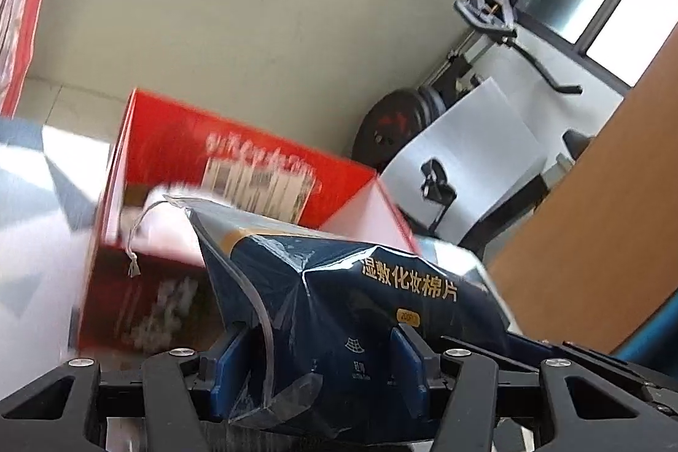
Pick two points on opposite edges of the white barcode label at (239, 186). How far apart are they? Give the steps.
Physical span ~ 12.7 cm
Edge pixels: (203, 180), (307, 198)
Apparent span = sqrt((307 - 203)**2 + (198 - 180)**2) = 106 px
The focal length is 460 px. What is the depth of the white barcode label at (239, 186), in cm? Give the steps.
Distance = focal length * physical span / apparent span = 460 * 12.7 / 106 = 55.1 cm
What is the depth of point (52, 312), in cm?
33.6
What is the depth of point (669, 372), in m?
0.50
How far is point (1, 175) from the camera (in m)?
0.41
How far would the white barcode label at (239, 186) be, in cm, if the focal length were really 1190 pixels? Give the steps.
Distance = focal length * physical span / apparent span = 1190 * 12.7 / 106 = 142.6 cm
